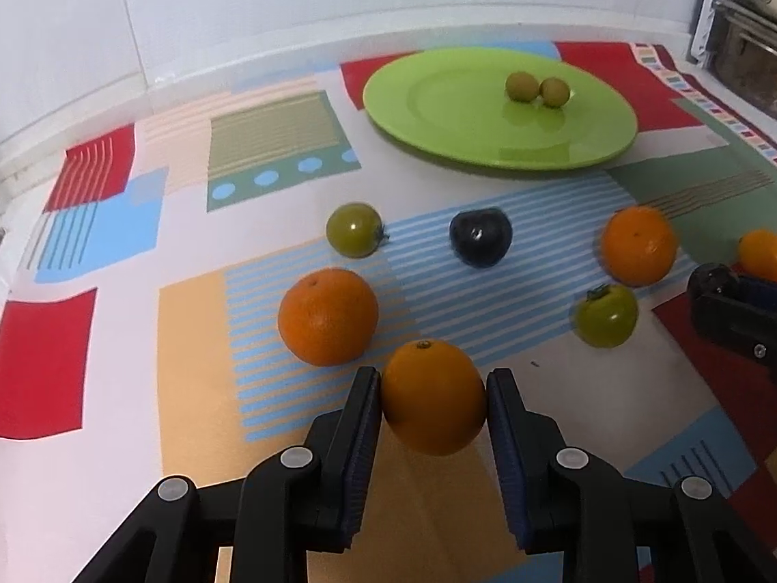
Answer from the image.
width across the orange at <330, 314> (centimeters): 3.9
viewer distance to the orange at <330, 314> (centimeters): 15.1
direct distance the green plate at <444, 104>–the orange at <330, 314> (centimeters): 22.8
